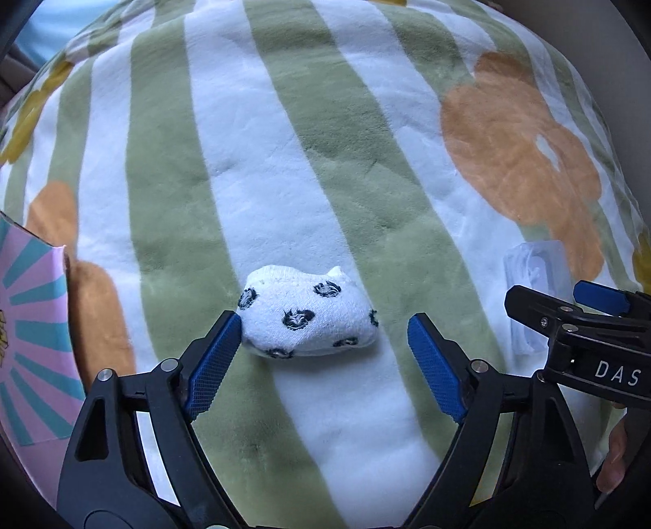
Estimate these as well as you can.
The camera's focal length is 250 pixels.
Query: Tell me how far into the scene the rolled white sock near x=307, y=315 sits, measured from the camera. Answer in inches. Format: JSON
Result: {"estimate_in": 4.0}
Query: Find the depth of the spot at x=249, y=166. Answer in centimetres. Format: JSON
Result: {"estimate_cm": 14.3}
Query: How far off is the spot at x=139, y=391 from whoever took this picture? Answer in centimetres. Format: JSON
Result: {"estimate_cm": 5.5}
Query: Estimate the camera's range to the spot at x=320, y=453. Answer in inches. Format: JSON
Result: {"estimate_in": 4.8}
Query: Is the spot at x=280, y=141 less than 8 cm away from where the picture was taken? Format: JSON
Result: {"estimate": false}
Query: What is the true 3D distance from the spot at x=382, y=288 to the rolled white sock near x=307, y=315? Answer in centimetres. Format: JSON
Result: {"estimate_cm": 5.5}
